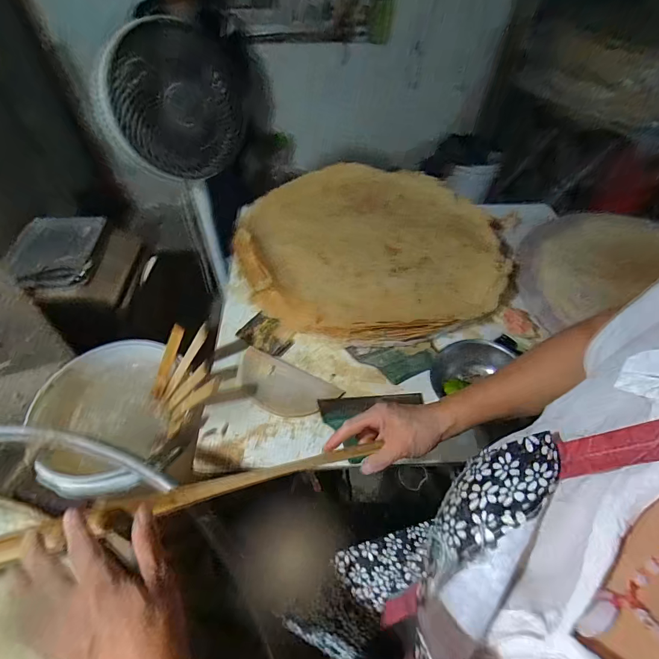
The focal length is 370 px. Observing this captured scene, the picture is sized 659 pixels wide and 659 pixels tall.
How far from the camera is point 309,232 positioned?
0.96 m

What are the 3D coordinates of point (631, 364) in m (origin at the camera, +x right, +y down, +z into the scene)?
(0.173, 0.020, 0.212)

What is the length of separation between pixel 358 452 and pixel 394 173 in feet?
2.94

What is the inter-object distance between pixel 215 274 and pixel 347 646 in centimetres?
105.6

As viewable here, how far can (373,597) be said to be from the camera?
1.426ft

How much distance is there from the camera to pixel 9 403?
748 mm

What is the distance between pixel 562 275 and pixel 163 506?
93.7 centimetres

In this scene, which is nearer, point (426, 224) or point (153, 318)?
point (426, 224)

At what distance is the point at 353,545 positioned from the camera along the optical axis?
1.509 feet

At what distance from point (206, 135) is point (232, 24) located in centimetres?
119.2

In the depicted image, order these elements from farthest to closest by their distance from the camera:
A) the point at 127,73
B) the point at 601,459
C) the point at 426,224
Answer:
the point at 426,224
the point at 127,73
the point at 601,459

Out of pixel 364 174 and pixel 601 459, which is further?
pixel 364 174

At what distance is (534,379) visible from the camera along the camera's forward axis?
1.353 feet

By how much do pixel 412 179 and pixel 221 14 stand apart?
4.240ft

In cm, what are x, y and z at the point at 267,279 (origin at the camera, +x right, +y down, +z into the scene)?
(-13.6, -10.8, 80.4)

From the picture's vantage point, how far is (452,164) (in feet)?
6.51

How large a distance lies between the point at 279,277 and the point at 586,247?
0.78 m

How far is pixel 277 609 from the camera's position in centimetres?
45.1

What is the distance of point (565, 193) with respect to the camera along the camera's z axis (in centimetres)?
193.2

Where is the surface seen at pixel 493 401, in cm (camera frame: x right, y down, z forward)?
(18.7, 8.2, 42.1)

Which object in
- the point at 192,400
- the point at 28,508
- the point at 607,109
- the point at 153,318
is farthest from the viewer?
the point at 607,109

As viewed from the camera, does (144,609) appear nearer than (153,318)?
Yes

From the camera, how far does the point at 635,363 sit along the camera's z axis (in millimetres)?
210
